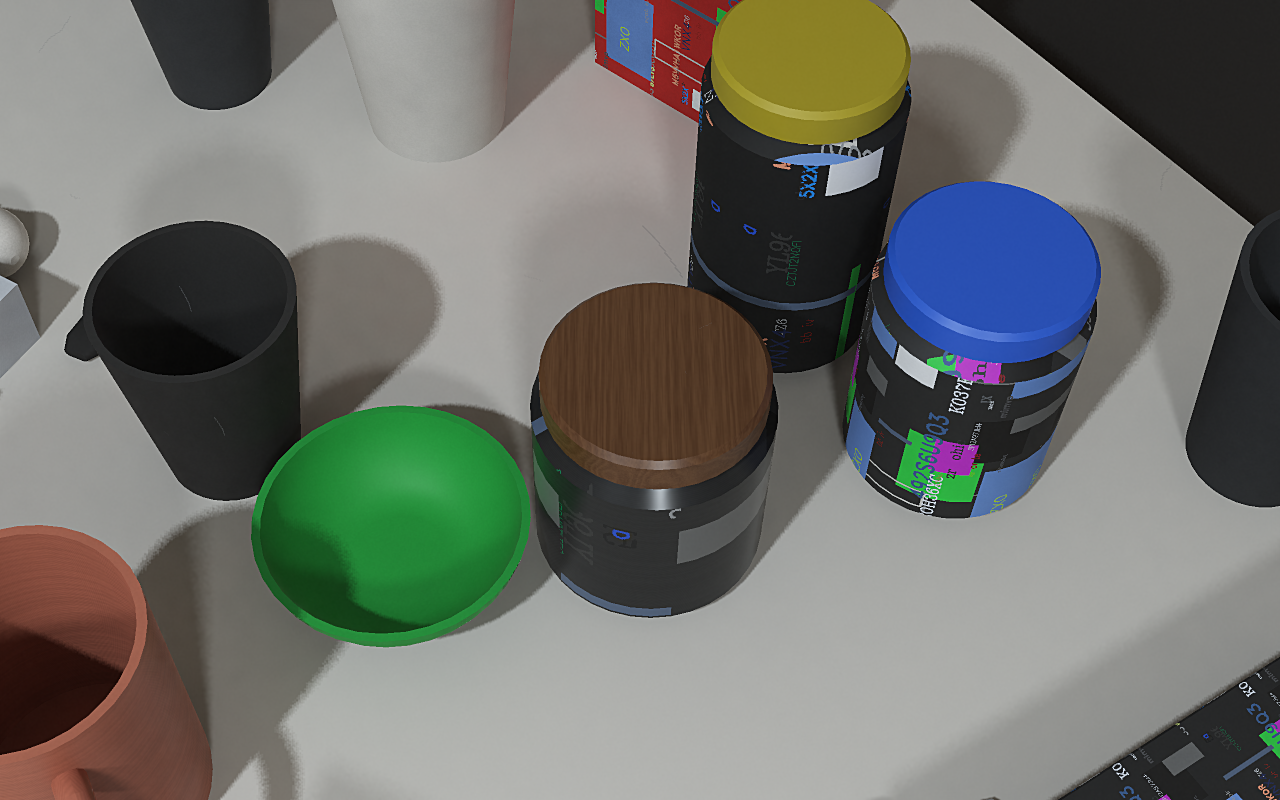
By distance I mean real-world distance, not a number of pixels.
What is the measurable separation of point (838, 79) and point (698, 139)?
0.205 ft

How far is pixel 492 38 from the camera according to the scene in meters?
0.675

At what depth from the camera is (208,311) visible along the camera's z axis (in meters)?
0.610

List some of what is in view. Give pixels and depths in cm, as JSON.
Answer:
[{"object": "cup", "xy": [201, 326], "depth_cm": 61.5}]

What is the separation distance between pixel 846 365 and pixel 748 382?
5.32 inches

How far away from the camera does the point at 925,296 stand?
0.542 metres

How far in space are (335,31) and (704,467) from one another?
0.351 meters

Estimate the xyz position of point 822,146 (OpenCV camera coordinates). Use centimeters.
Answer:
(6.1, -8.5, 55.8)

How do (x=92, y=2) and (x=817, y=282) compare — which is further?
(x=92, y=2)

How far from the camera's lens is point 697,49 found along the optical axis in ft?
2.319

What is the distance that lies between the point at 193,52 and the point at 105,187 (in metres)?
0.068

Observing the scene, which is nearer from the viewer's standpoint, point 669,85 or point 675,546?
point 675,546

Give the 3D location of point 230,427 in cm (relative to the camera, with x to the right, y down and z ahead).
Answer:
(-14.0, 0.9, 57.3)

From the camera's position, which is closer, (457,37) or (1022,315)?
(1022,315)

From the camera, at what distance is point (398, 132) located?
70.9 cm

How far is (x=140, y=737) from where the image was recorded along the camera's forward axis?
48.3cm

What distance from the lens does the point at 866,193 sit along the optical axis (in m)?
0.580

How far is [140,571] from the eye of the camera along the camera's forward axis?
60.0cm
